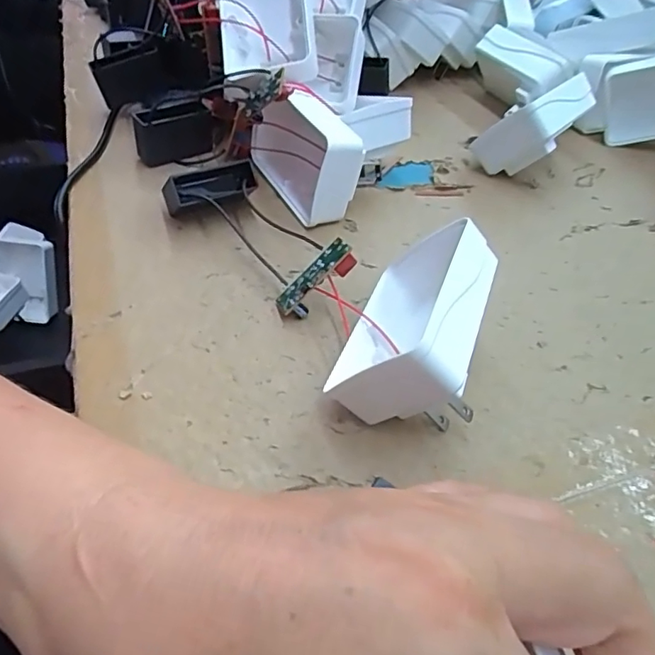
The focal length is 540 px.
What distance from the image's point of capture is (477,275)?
0.731 ft

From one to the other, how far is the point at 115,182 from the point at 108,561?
0.28m

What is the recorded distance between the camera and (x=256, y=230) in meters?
0.32

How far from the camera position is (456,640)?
0.09 m

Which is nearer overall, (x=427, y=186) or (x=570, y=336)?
(x=570, y=336)

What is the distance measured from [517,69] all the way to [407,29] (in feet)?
0.30

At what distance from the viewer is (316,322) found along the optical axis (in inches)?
10.29

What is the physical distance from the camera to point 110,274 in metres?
0.28

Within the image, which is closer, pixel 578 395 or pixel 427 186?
pixel 578 395

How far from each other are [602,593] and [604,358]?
169 mm

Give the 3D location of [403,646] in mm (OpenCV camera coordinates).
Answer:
(12, 52, 88)

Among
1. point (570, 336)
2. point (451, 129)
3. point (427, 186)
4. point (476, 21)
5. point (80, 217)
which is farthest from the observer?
point (476, 21)

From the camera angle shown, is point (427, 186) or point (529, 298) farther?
point (427, 186)

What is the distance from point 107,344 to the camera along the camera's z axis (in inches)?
9.61

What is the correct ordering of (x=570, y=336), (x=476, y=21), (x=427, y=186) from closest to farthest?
1. (x=570, y=336)
2. (x=427, y=186)
3. (x=476, y=21)

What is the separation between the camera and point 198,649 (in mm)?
93

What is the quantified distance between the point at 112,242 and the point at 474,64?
375mm

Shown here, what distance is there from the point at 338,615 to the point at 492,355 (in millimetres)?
186

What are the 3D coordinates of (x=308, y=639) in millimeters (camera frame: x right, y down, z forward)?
(-3, 53, 90)

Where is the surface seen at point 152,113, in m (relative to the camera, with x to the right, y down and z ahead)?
(-0.110, -0.135, 0.340)

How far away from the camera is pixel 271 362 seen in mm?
242

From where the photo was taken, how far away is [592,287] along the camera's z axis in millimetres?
295

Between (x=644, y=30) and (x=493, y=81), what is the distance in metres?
0.13
